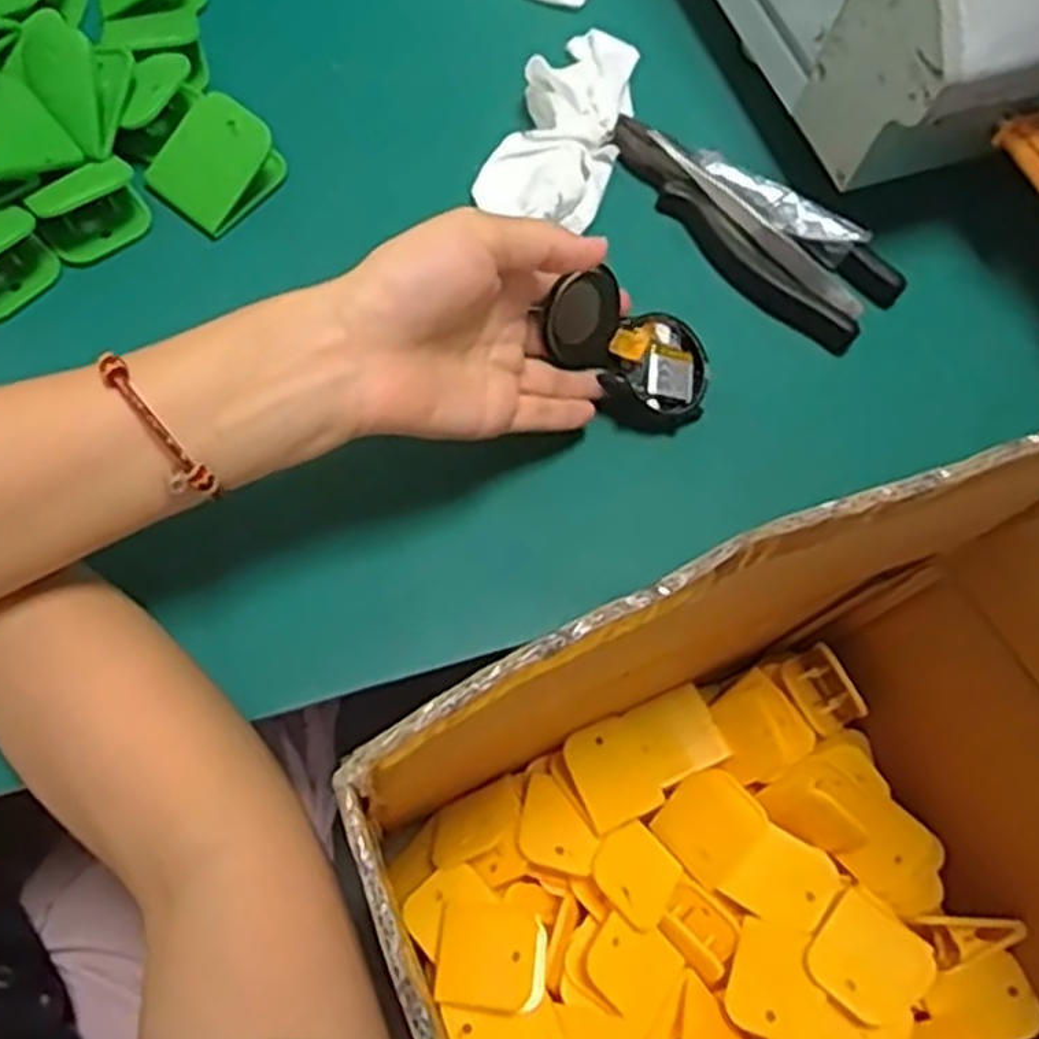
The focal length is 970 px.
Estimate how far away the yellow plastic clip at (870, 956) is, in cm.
50.7
